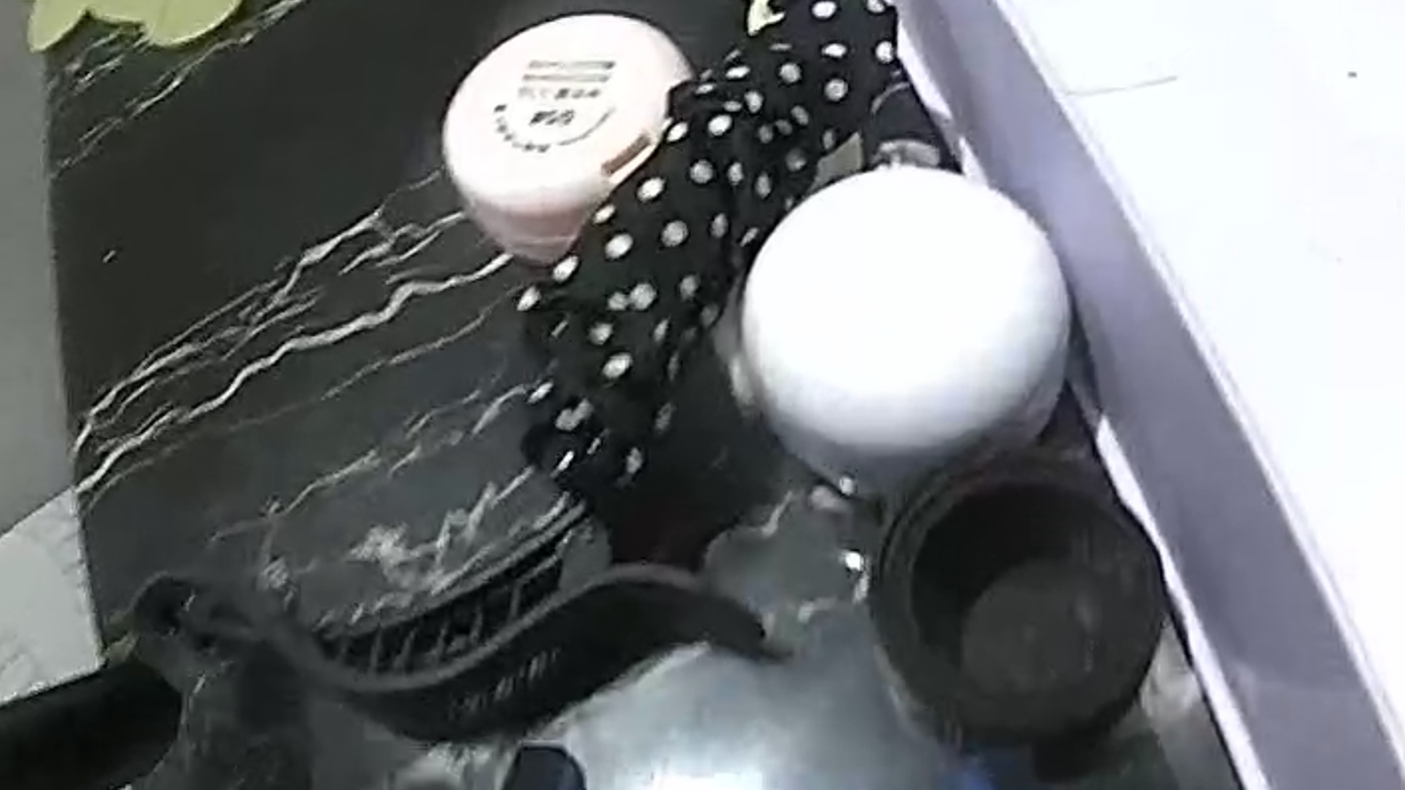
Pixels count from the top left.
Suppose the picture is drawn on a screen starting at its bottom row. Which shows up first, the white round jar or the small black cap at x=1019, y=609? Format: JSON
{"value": "the small black cap"}

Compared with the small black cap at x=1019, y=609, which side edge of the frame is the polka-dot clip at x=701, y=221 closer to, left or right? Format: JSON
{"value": "left"}

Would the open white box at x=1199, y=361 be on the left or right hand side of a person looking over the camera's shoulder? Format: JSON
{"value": "right"}

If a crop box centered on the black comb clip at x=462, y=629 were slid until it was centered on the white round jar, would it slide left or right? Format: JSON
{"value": "right"}

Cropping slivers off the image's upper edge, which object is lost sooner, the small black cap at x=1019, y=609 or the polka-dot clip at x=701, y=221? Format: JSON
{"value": "the polka-dot clip"}

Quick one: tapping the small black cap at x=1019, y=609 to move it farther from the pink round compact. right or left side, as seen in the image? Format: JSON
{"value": "left"}

